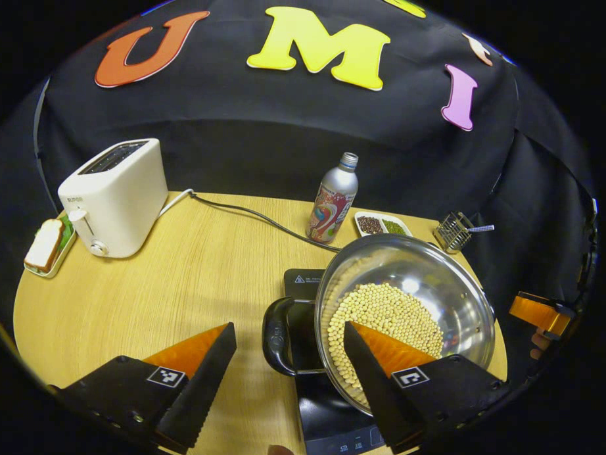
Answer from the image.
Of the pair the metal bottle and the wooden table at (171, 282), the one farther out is the metal bottle.
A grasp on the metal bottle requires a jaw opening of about 5.7 cm.
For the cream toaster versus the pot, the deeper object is the pot.
